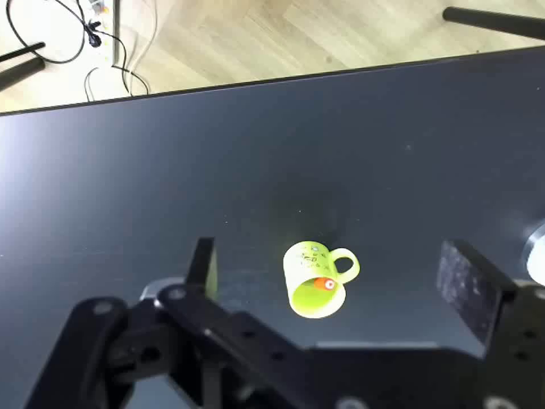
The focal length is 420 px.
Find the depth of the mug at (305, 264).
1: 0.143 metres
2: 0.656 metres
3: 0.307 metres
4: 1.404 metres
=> 2
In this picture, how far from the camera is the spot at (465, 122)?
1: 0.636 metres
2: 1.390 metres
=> 1
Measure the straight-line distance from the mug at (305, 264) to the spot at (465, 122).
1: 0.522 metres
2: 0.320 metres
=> 2
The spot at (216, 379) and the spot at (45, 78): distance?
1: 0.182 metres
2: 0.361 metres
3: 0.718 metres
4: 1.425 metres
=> 4
